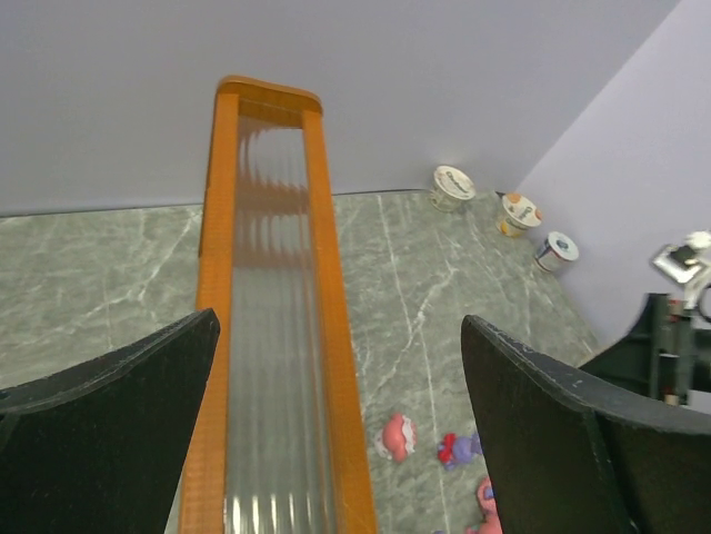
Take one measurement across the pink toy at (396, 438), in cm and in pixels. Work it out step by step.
Actual size ≈ 4.4 cm
Edges: (385, 428), (412, 452)
Apparent size = sqrt((412 - 385)^2 + (452 - 428)^2) = 36 px
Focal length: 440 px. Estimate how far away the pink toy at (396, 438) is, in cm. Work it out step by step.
Distance from the camera = focal length * actual size / apparent size = 440 * 4.4 / 36 = 53.8 cm
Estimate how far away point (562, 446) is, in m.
0.08
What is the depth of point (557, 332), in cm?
82.5
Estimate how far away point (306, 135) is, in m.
0.43
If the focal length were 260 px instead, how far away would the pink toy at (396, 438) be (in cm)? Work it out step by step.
Distance from the camera = focal length * actual size / apparent size = 260 * 4.4 / 36 = 31.8 cm
